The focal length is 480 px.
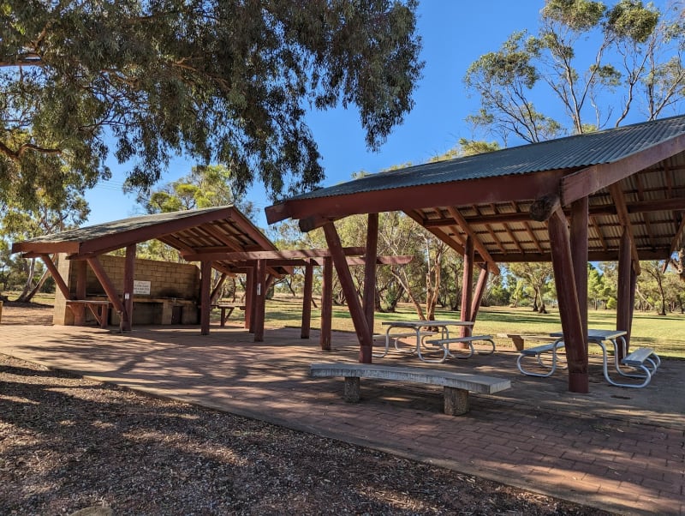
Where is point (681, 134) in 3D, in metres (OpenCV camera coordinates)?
(4.37, -1.60, 6.16)

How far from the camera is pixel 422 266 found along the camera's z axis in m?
38.5

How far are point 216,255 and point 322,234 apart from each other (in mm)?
23553

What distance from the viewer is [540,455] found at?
12.8 feet

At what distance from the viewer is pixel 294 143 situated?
11477mm

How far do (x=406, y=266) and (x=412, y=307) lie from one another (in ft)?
61.5

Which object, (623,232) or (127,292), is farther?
(127,292)

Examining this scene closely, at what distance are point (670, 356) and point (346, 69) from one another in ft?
36.1

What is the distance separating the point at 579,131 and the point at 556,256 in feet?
61.8

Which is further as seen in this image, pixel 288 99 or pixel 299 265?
pixel 299 265

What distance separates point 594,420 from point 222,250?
12.5 m

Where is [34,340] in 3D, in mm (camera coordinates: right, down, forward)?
(-6799, 1825, 10555)

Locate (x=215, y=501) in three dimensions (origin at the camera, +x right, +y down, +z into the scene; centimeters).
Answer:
(-78, 150, 294)

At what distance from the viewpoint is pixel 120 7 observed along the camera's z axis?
775cm

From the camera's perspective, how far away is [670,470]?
3.64 meters

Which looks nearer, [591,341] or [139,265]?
[591,341]

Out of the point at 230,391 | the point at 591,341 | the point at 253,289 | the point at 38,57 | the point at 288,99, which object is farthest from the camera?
the point at 253,289

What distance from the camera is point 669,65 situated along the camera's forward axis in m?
19.2

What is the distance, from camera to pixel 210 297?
14281 mm

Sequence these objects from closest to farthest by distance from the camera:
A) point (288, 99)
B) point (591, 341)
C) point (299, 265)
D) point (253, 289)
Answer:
1. point (591, 341)
2. point (288, 99)
3. point (299, 265)
4. point (253, 289)

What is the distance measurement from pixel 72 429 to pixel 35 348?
20.0 feet

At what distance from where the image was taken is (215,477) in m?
3.29

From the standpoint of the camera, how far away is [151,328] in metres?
15.2
